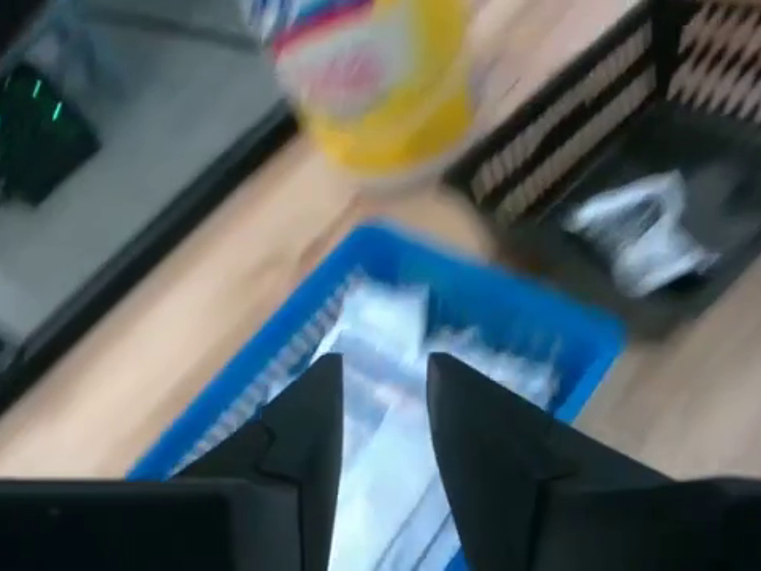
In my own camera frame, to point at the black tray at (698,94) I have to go up.
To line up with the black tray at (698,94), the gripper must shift right.
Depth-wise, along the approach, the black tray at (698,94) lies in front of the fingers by 0.18m.
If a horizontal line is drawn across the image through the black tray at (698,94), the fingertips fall below it.
